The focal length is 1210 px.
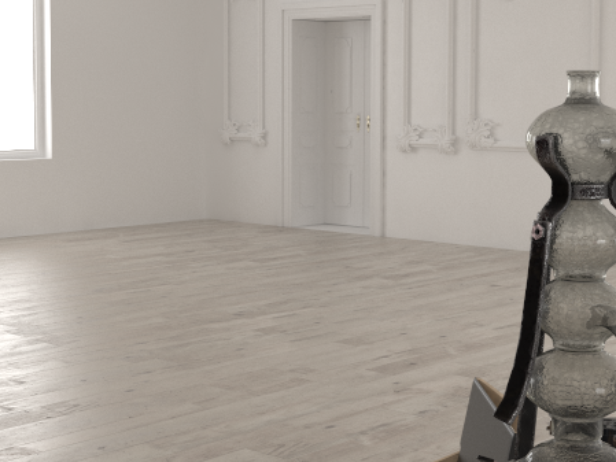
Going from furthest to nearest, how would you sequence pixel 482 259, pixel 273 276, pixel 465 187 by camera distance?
1. pixel 465 187
2. pixel 482 259
3. pixel 273 276

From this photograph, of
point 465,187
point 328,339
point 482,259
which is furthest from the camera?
point 465,187

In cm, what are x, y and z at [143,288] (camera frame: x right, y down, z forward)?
(-129, 45, 969)

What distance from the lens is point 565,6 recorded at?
451 inches

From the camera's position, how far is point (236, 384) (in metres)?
6.47

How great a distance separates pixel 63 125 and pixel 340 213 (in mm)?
3341

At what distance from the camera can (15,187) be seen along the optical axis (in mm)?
13230

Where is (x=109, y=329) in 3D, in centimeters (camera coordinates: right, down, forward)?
(-128, 64, 800)

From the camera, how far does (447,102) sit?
12439 mm

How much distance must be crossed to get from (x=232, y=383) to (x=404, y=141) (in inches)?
266

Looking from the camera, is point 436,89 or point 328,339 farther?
point 436,89

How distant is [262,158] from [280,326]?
6.58m

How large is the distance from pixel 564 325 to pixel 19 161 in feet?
41.4

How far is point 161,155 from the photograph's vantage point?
1464 centimetres

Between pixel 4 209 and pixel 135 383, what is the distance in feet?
23.3

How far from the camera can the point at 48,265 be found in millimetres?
11038

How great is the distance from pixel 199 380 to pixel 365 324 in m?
1.85

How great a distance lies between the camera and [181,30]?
48.3 ft

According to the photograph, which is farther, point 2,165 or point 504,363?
point 2,165

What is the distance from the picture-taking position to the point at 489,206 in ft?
40.2

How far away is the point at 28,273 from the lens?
10535mm

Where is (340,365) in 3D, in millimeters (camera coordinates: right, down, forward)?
(190, 759, 6905)

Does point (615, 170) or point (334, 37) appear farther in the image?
point (334, 37)
